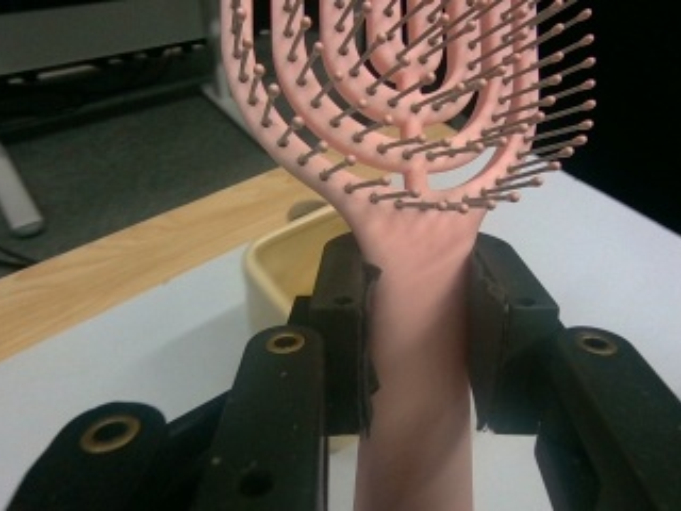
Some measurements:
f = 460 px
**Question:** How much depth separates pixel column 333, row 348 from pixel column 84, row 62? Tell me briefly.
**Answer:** That's about 144.8 cm.

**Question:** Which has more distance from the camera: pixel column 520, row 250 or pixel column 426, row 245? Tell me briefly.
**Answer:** Pixel column 520, row 250 is the farther one.

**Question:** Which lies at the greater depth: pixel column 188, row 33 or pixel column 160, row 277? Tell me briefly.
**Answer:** Pixel column 188, row 33 is the more distant one.

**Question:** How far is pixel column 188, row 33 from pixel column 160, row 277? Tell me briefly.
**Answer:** It comes to 146.8 cm.

